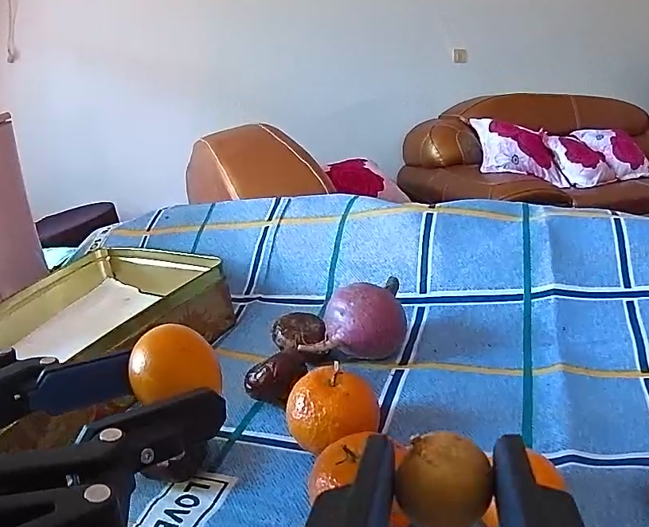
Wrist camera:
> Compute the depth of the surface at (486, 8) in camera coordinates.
approximately 264.9 cm
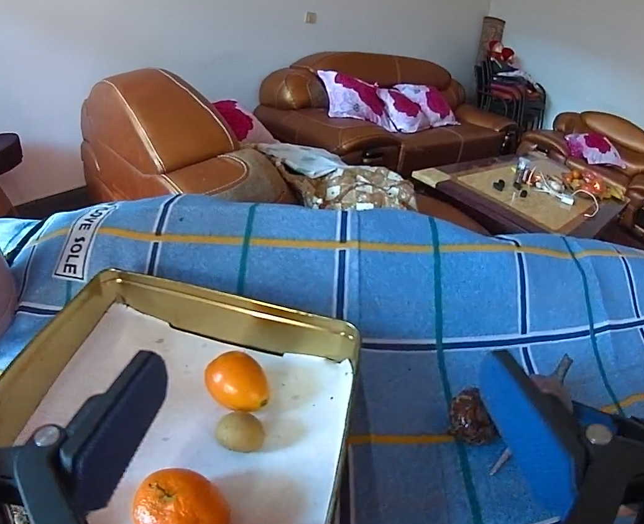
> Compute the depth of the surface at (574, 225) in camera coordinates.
approximately 129.1 cm
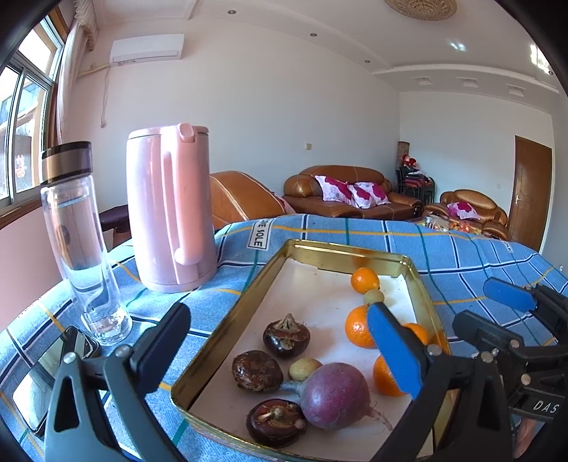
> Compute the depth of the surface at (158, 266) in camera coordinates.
approximately 26.6 cm
